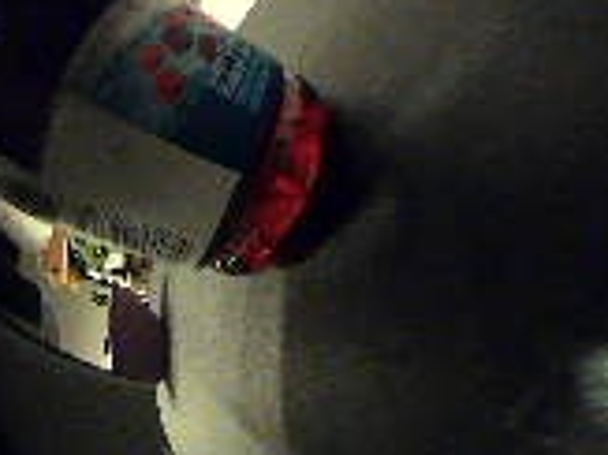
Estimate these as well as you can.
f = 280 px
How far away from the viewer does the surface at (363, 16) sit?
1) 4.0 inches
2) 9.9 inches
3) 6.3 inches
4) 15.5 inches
1) 4.0 inches
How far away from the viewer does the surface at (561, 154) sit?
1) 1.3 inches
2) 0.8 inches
1) 1.3 inches
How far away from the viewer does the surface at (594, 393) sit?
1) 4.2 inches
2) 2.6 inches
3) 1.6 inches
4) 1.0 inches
4) 1.0 inches
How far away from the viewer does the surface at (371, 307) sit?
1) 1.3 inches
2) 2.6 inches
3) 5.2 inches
2) 2.6 inches
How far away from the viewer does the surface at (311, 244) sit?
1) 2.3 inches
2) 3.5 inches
2) 3.5 inches
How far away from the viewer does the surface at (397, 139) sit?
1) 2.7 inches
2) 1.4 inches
1) 2.7 inches
